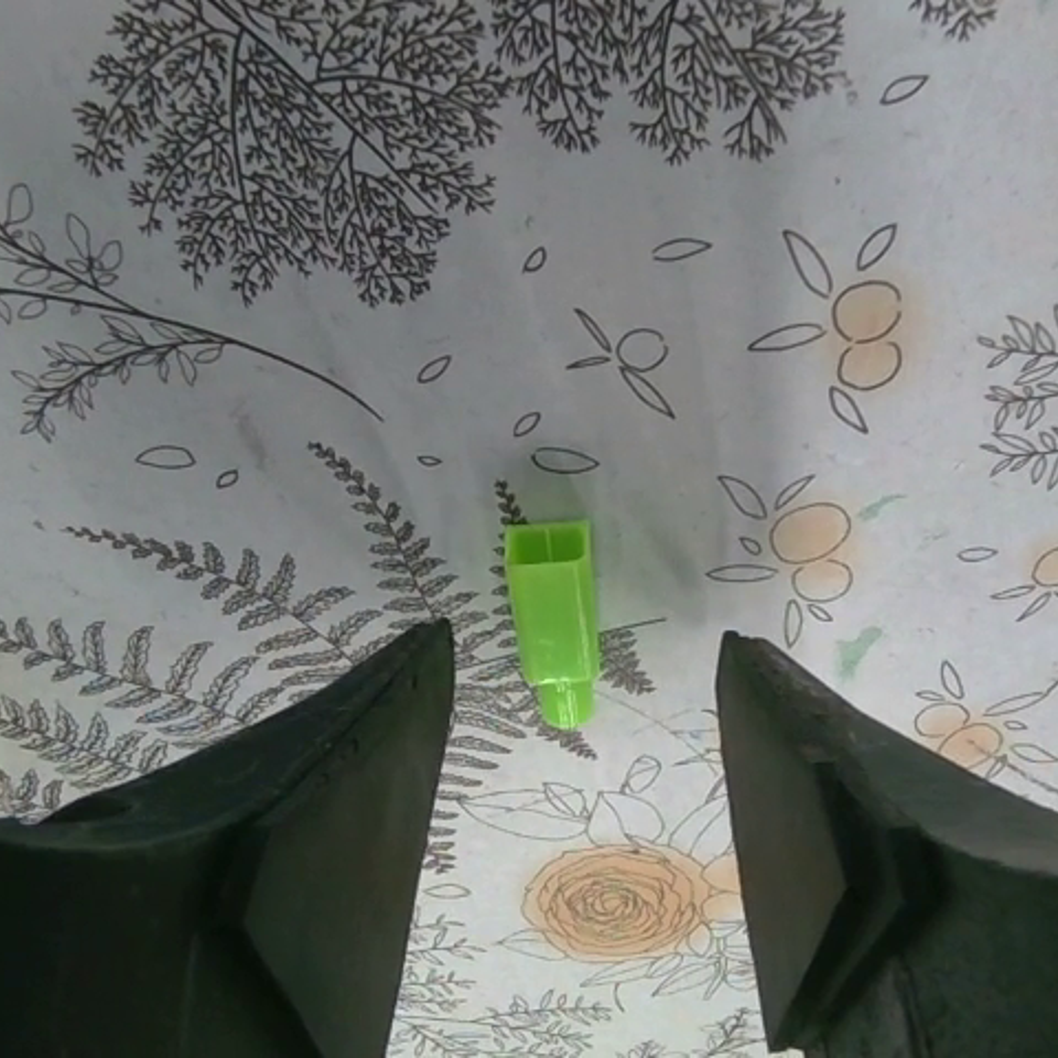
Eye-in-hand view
How wide is the bright green pen cap from the gripper's point of view? (in cm)
Answer: roughly 1.2 centimetres
How far does the camera sit from the bright green pen cap? (in cm)
Answer: roughly 14.7 centimetres
